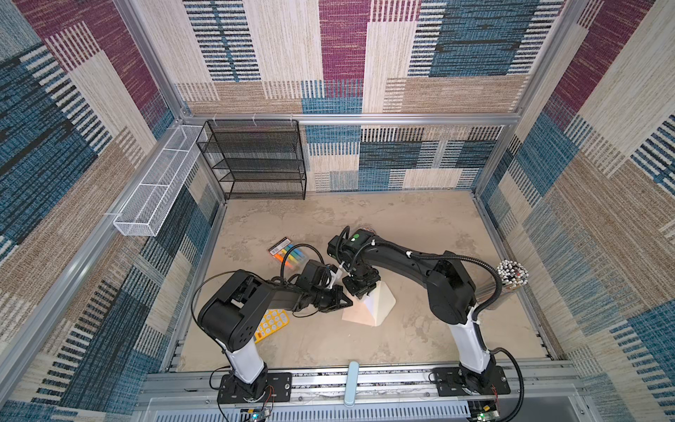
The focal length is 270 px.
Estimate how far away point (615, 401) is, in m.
0.661
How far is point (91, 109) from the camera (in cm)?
61.3
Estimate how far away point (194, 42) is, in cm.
77.0
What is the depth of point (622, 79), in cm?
61.2
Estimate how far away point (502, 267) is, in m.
0.778
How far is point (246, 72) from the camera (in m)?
0.839
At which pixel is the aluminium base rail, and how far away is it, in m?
(413, 388), 0.748 m
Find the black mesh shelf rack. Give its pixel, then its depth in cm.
(250, 159), 111.2 cm
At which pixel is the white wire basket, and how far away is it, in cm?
(143, 214), 71.1 cm
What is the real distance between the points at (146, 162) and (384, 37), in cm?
78.1
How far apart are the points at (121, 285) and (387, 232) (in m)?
0.862
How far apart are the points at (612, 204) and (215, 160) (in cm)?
127.7
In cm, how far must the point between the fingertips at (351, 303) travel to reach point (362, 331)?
9.3
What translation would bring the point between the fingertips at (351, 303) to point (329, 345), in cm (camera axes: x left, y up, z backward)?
6.9, -10.9, 6.8
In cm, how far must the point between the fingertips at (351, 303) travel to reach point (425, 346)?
26.0
